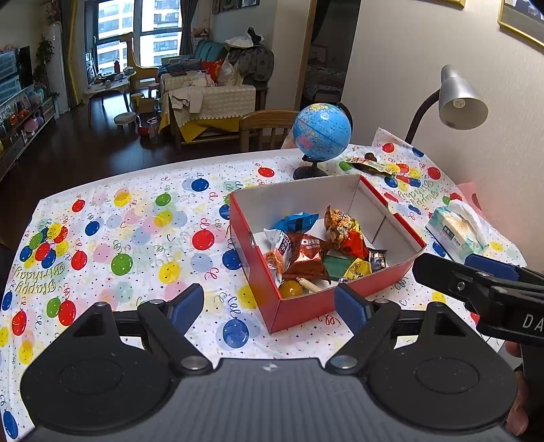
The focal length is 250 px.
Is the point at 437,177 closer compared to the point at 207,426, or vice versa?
the point at 207,426

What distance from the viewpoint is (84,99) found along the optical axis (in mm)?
2475

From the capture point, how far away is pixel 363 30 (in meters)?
0.922

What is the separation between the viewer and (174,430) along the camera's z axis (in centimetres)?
3.5

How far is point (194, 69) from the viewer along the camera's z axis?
237.5 centimetres

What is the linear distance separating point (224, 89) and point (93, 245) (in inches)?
71.35

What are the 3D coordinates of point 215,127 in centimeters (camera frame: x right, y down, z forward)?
(-48.0, -87.8, 210.8)

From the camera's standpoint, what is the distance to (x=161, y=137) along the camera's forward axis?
2252mm

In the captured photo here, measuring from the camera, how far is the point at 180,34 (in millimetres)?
3491

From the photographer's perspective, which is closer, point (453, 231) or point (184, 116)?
point (453, 231)

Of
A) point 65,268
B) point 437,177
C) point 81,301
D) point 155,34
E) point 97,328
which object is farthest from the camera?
point 155,34

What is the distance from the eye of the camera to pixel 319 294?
0.304 m

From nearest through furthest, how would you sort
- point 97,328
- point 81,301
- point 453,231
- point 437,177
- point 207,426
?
point 207,426 → point 97,328 → point 81,301 → point 453,231 → point 437,177

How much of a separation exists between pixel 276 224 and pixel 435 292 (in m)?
0.367

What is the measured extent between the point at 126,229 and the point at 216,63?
229.9cm

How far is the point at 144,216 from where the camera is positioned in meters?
0.508

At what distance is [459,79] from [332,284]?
1.962 ft

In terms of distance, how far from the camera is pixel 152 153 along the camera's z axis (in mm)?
2117

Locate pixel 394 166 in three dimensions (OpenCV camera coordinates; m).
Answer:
(0.410, -0.196, 0.748)

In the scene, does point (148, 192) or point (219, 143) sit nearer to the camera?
point (148, 192)

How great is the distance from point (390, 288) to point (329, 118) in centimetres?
37.8

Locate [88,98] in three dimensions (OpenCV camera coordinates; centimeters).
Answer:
(-241.6, -171.0, 242.6)

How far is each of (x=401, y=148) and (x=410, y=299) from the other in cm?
54.7
